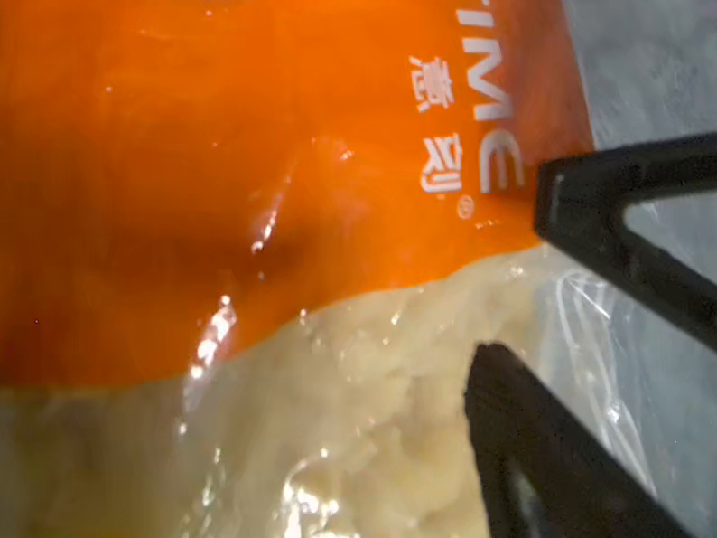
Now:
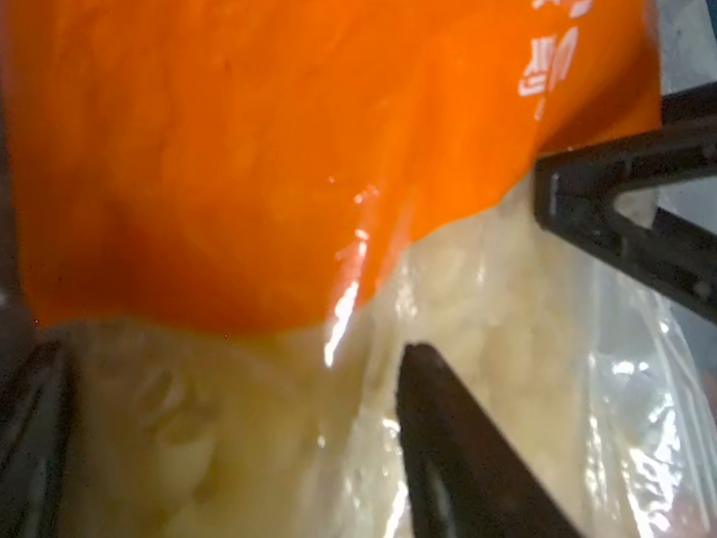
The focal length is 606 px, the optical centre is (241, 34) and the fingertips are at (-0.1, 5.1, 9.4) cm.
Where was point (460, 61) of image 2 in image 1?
[341, 159]
